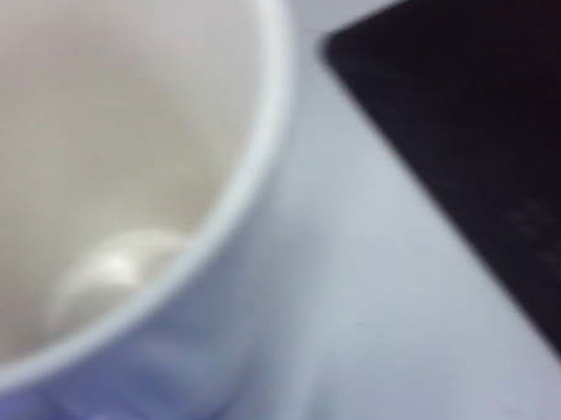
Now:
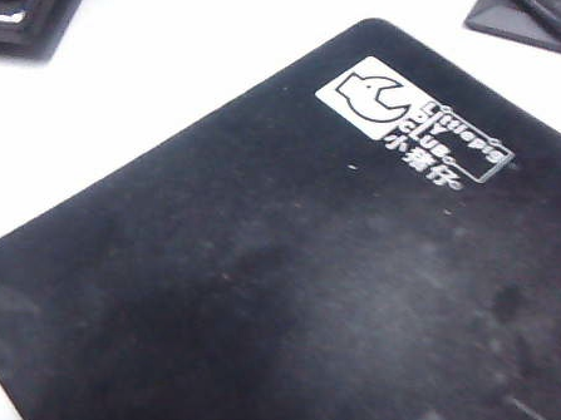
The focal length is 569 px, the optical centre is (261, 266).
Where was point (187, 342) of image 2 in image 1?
[534, 121]
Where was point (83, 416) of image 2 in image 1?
[449, 166]
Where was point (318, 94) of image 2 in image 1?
out of view
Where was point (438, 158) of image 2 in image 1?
out of view
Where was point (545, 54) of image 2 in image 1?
out of view
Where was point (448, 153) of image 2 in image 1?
out of view
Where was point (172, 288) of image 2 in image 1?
[516, 77]
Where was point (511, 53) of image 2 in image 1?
out of view
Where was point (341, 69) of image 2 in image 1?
out of view
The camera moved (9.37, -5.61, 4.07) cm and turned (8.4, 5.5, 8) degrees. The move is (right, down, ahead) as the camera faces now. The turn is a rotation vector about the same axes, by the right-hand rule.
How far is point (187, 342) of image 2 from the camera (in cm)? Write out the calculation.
In image 1: (534, 121)
Lens distortion: small
Corrected for the turn = (534, 121) rotated by (-8.4, -5.5, -8) degrees = (447, 181)
Shift in x = 447 − 187 = 260 px
Pixels from centre = 447 − 261 = 186 px
Depth = (focal length × move right − pixels from centre × move ahead) ÷ shift = (569 × 9.37 − 186 × 4.07) ÷ 260 = (5331.53 − 757.02) ÷ 260 = 4574.51 ÷ 260 = 17.6 cm
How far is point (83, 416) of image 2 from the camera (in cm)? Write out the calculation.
In image 1: (449, 166)
Lens distortion: small
Corrected for the turn = (449, 166) rotated by (-8.4, -5.5, -8) degrees = (378, 231)
Shift in x = 378 − 83 = 295 px
Pixels from centre = 378 − 261 = 117 px
Depth = (focal length × move right − pixels from centre × move ahead) ÷ shift = (569 × 9.37 − 117 × 4.07) ÷ 295 = (5331.53 − 476.19) ÷ 295 = 4855.34 ÷ 295 = 16.5 cm
